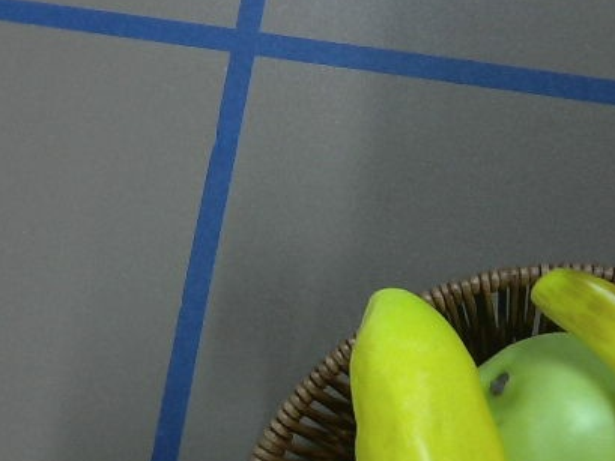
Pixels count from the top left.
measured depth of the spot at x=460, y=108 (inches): 10.8
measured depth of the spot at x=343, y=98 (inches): 11.0
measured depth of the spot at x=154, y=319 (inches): 10.7
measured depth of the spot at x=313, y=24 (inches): 11.2
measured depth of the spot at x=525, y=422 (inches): 7.4
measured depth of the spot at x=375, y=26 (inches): 11.1
